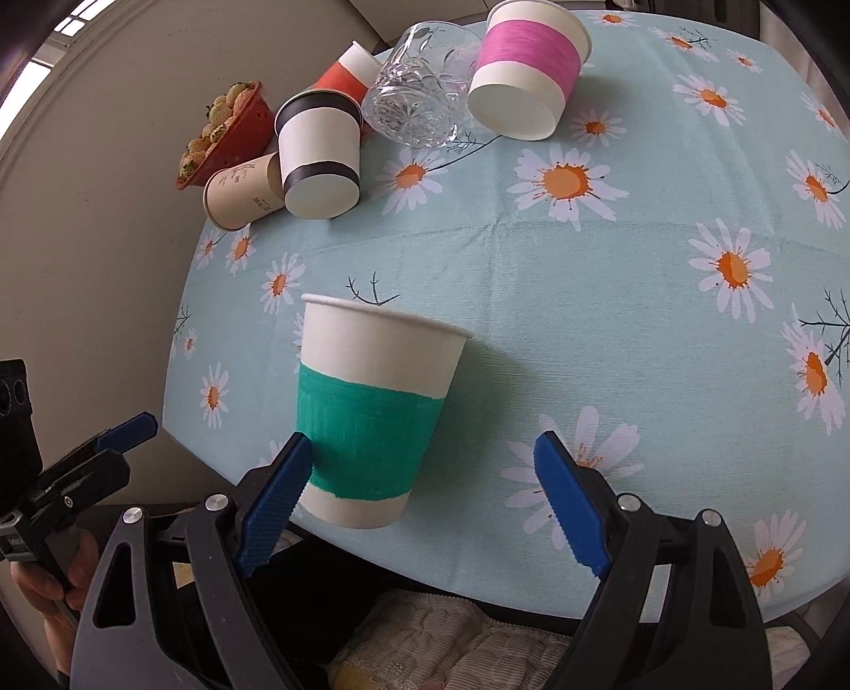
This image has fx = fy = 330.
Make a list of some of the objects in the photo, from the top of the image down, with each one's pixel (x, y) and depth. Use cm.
- strawberry: [218, 113], 28.6 cm
- white and black cup: [319, 130], 18.1 cm
- red basket: [248, 137], 29.6 cm
- white and orange cup: [236, 197], 23.3 cm
- white and green cup: [374, 381], 11.0 cm

